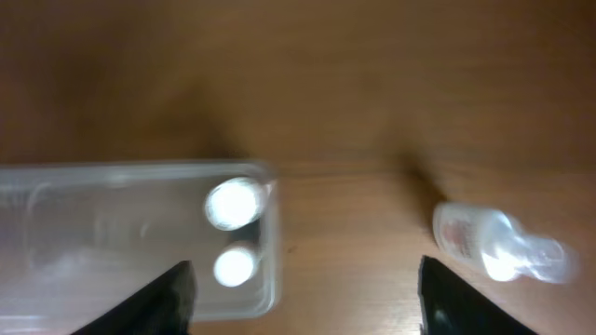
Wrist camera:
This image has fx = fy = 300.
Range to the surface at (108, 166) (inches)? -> roughly 14.1 inches
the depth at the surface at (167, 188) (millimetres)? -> roughly 357 millimetres
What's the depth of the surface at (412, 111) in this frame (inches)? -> roughly 14.1 inches
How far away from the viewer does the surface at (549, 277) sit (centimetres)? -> roughly 34.9 centimetres
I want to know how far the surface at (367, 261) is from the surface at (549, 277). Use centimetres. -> roughly 21.3 centimetres
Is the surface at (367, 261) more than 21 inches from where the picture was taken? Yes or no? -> no
